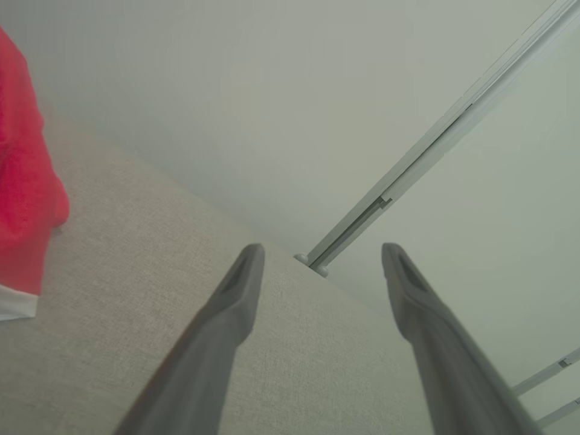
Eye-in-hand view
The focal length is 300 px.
What's the distance from my viewpoint to the point at (x=0, y=191)? Estimated at 6.4 inches.
What's the distance to the point at (x=378, y=88) from the camera position? Approximately 23.6 inches.
Quick check: how far is the point at (x=542, y=92) from the point at (x=241, y=49)? The distance is about 25.1 inches.
How far away from the viewer does the point at (x=542, y=92) sit? Around 22.8 inches.
